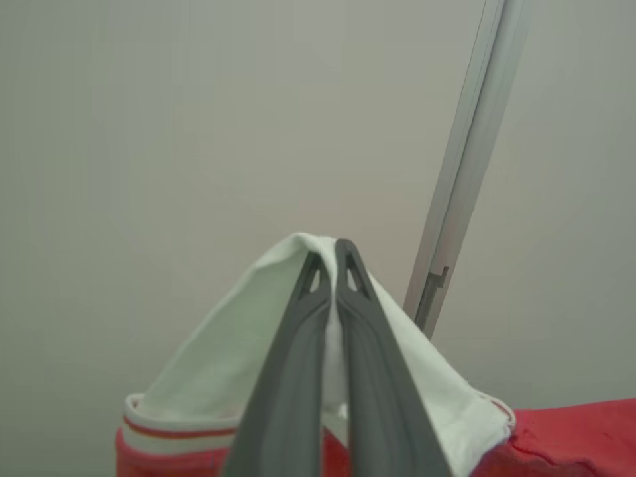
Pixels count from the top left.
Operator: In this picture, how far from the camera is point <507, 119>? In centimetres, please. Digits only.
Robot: 42.2
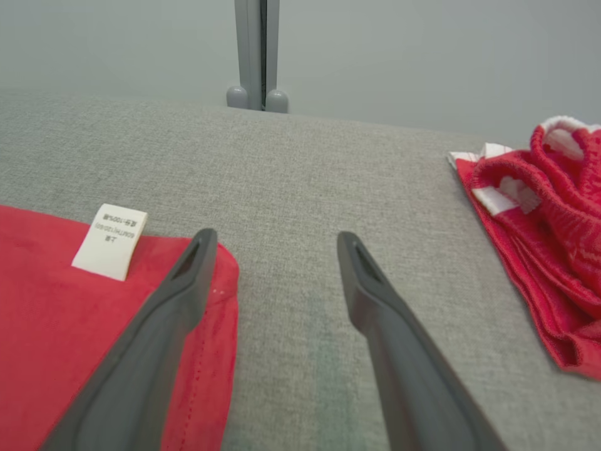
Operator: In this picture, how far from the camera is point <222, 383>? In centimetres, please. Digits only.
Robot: 10.8
